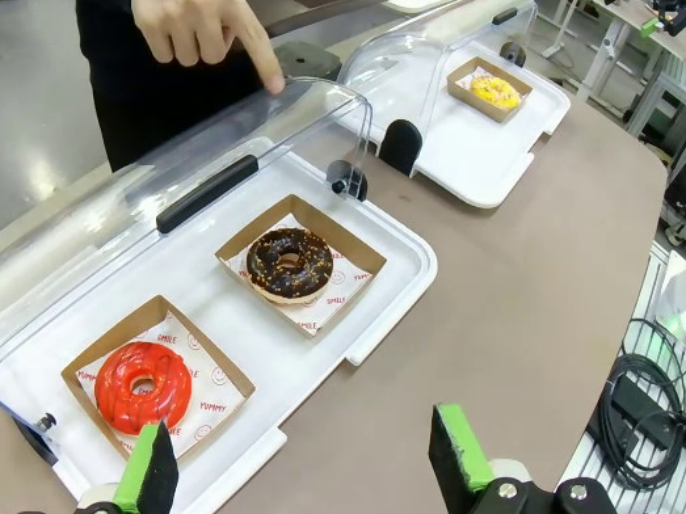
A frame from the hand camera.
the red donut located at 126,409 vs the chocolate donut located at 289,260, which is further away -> the chocolate donut
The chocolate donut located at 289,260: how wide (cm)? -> 9.0cm
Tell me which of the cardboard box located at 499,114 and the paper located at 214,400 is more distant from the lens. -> the cardboard box
